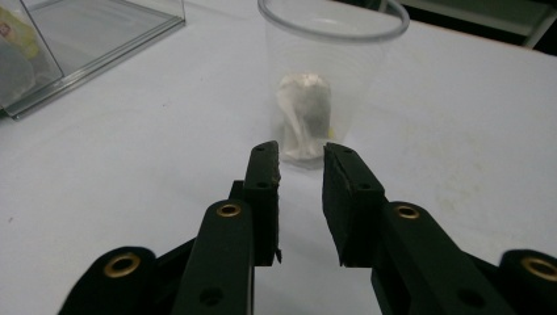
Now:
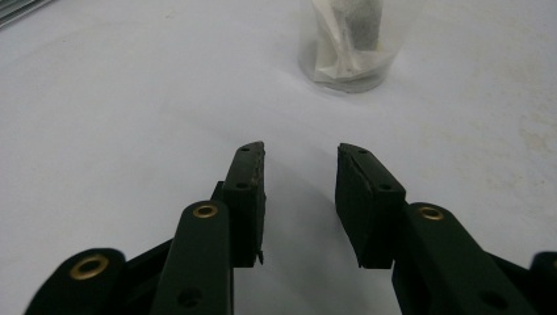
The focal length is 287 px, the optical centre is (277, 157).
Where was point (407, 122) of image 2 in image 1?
hidden
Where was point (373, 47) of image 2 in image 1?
[326, 135]
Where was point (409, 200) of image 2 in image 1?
hidden
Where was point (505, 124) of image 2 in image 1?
[425, 191]
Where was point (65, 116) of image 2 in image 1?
[80, 193]
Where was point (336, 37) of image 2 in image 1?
[297, 130]
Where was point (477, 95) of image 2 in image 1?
[405, 169]
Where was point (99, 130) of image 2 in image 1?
[109, 205]
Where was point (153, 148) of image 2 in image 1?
[154, 220]
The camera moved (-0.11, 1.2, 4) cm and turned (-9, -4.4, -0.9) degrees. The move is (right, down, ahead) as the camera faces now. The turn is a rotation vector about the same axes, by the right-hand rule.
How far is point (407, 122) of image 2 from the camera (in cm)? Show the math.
Same point in image 1: hidden, so can't triangulate
Depth by eye ≈ 13.7 cm
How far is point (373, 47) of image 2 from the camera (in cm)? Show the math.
Same point in image 1: (326, 135)
Lens distortion: small
Without the rotation = (326, 135) rotated by (9, 4.4, 0.9) degrees = (351, 89)
Parallax in y = 89 - 47 = 42 px
Pixels from centre = 89 - 157 = -68 px
Depth = (focal length * move down - pixels from centre * move ahead) / parallax = (287 * 1.2 - (-68) * 4) / 42 = (344.4 - (-272)) / 42 = 616.4 / 42 = 14.7 cm
